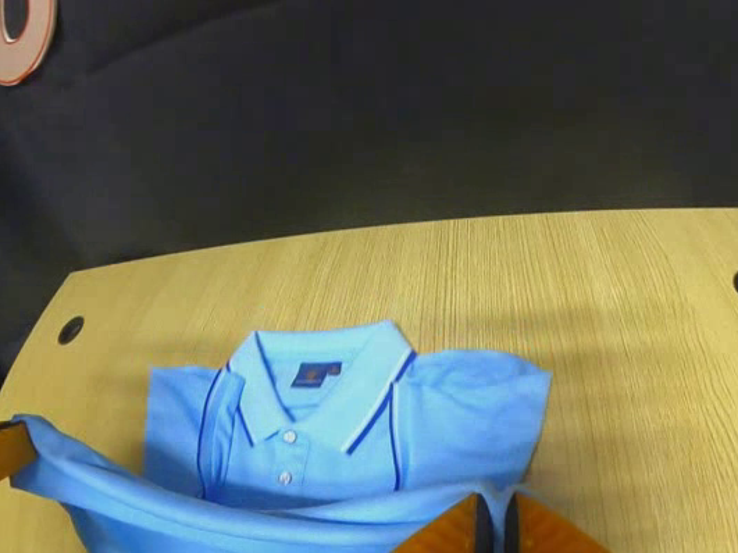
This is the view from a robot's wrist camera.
What depth does the camera see the spot at <341, 381> at? Tell me briefly. It's about 0.336 m away.
Which is closer: the spot at <149, 434>, the spot at <601, 236>? Tell me briefly. The nearer one is the spot at <149, 434>.
How much distance separates the camera from the spot at <309, 121>? Tell me briefly. 0.378 m from the camera.
What's the distance from my viewpoint to the spot at <578, 64>? Tell me briefly. 0.282 m or so.
Camera distance of the spot at <685, 164>? Tell me briefly. Roughly 0.334 m.
Tell me the distance from the camera to the spot at <300, 172>. Tell me briefly. Roughly 0.431 m from the viewpoint.
